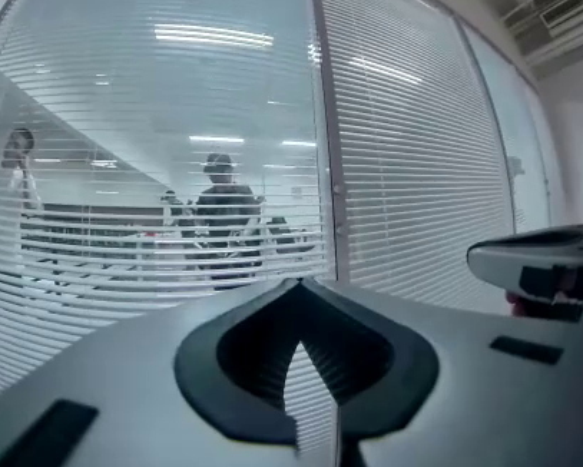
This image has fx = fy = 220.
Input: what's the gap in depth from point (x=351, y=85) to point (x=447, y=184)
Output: 14.6 cm
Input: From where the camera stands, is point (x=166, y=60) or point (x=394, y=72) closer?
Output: point (x=166, y=60)
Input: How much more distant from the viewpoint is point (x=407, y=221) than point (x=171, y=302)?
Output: 19.1 cm
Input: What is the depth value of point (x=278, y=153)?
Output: 45.5 cm
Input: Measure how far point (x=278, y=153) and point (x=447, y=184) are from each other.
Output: 61.3 cm
